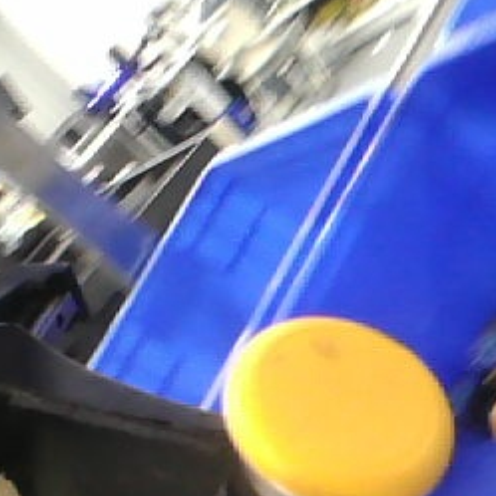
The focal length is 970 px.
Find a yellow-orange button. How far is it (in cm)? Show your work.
Position in the image: (335, 411)
Edge pixels: (233, 362), (445, 468)
Apparent span = √((445 - 233)² + (468 - 362)²) = 237 px
Actual span ≈ 3.7 cm
Distance from the camera = focal length · actual span / apparent span = 970 · 3.7 / 237 = 15.1 cm
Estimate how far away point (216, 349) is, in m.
1.036
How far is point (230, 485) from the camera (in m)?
0.165
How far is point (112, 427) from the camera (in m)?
0.188
